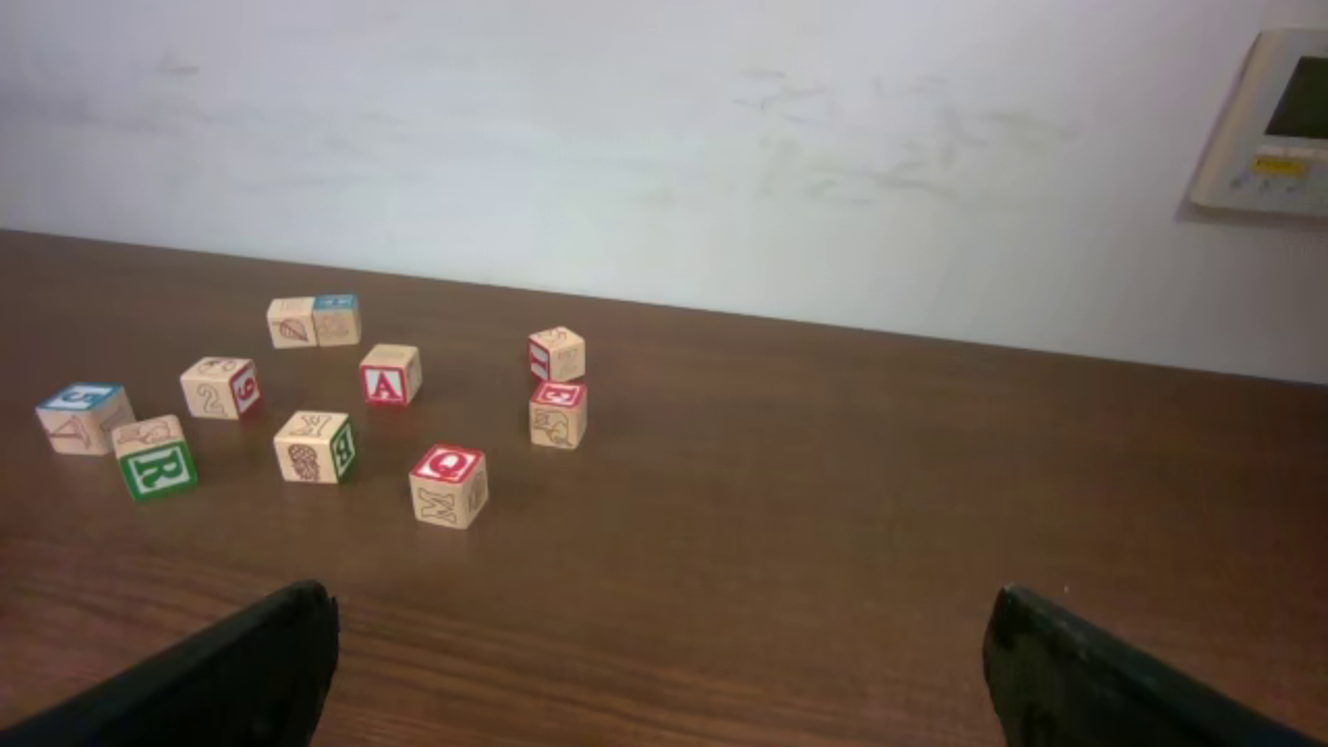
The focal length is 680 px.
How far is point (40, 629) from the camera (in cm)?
28.5
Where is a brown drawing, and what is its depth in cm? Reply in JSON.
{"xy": [301, 453], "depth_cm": 37.2}
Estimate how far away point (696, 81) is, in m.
0.554
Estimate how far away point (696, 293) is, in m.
0.640
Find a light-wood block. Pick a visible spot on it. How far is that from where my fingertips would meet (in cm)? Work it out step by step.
Where the fingertips would meet: pixel (656, 618), depth ~ 9.5 cm
Light-wood block: pixel (449, 476), depth ~ 34.8 cm
Ahead = object depth - fingertip depth = 34.8 - 9.5 = 25.3 cm
Right of the fingertips ~ -10.8 cm
Down from the fingertips ~ 1.9 cm
Straight-line distance = sqrt(ahead**2 + right**2 + down**2) = sqrt(25.3**2 + (-10.8)**2 + 1.9**2) = 27.6 cm
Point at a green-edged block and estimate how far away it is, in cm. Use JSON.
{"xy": [158, 469], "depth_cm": 36.0}
